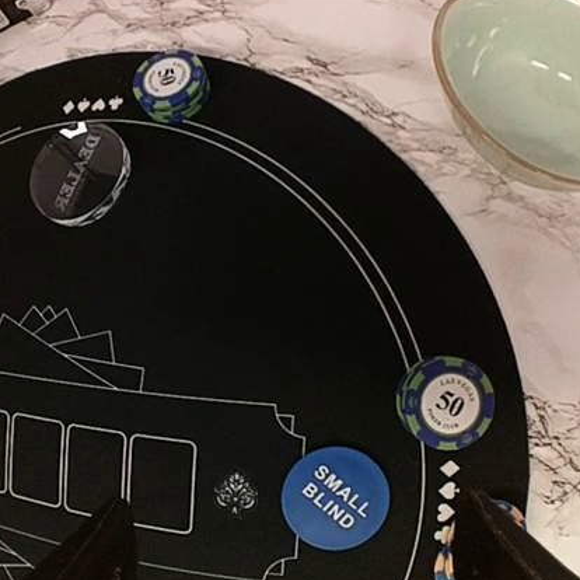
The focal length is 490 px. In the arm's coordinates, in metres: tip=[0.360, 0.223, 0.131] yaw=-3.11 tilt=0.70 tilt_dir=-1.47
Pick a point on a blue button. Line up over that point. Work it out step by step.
Blue button: at (335, 498)
Spot straight below the gripper: (309, 461)
Error right in the image ≈ 0.011 m
Error up in the image ≈ -0.017 m
Image right, in the arm's axes = (cos(yaw), sin(yaw)) = (cos(-3.11), sin(-3.11)) = (-1.000, -0.032)
Image up, in the arm's axes = (-sin(yaw), cos(yaw)) = (0.032, -1.000)
Move = error right · image right + error up · image up = 0.011 · (-1.000, -0.032) + (-0.017) · (0.032, -1.000) = (-0.012, 0.017) m
New position = tip + move = (0.360, 0.223) + (-0.012, 0.017) = (0.348, 0.240) m
Length of the move = √((-0.012)² + 0.017²) = 0.021 m
Already lined up (within 0.02 m)? 0.021 ≥ 0.02, so no
